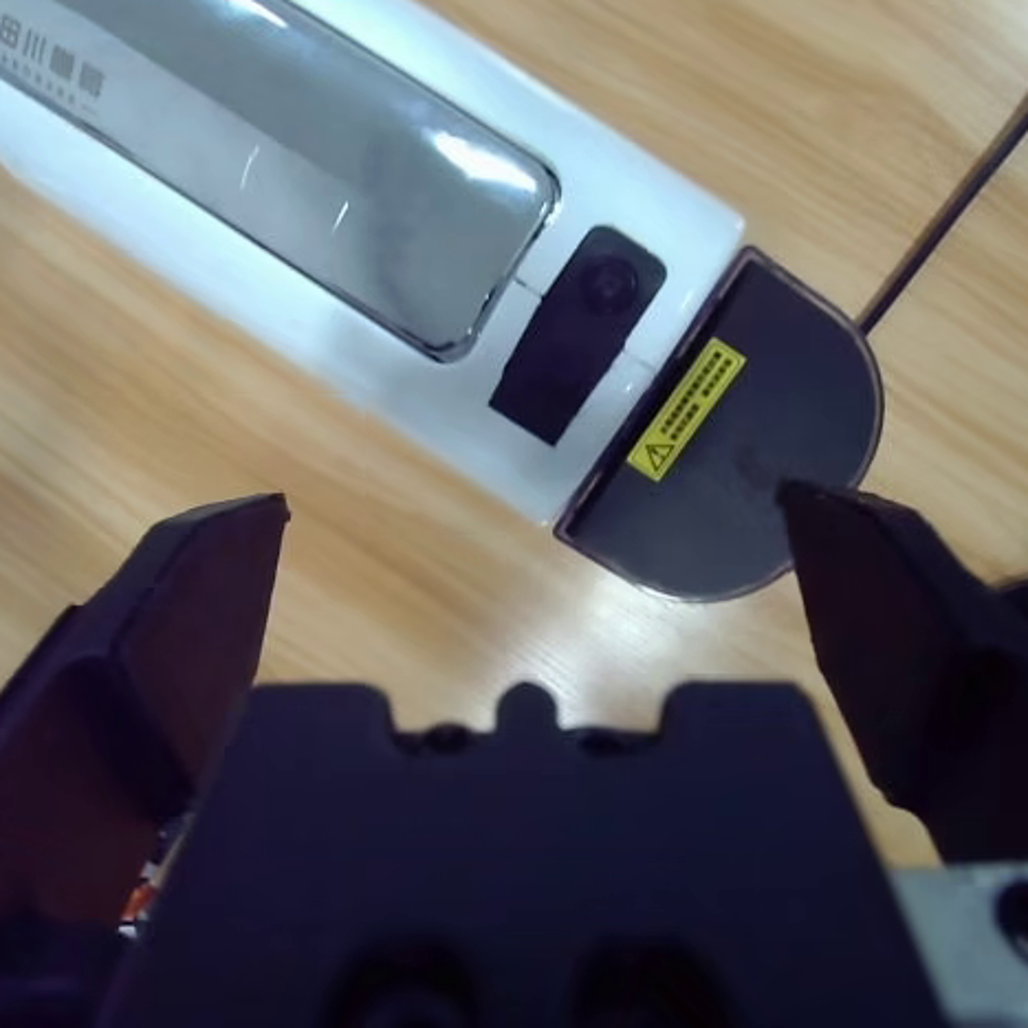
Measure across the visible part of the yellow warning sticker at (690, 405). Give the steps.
True size ~ 4.5 cm
Edges: (643, 472), (731, 348)
Size in the image = sqrt((731 - 643)**2 + (472 - 348)**2) = 152 px
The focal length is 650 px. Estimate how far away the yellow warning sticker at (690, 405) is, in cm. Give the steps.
Distance from the camera = focal length * true size / size in the image = 650 * 4.5 / 152 = 19.2 cm
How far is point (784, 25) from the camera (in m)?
0.329
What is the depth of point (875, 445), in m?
0.198
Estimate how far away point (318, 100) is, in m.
0.147
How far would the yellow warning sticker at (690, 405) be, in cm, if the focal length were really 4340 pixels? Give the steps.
Distance from the camera = focal length * true size / size in the image = 4340 * 4.5 / 152 = 128.5 cm
